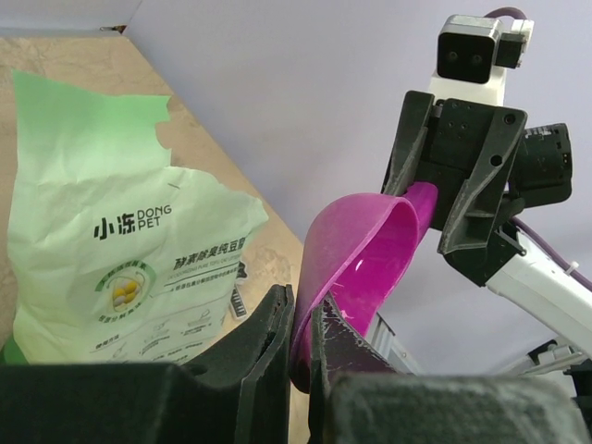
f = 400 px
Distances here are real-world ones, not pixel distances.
distance the spot at 426,182 to the spot at 189,199: 0.187 metres
the spot at 305,53 z distance from camera: 0.690 metres
the spot at 189,199 range from camera: 0.321 metres
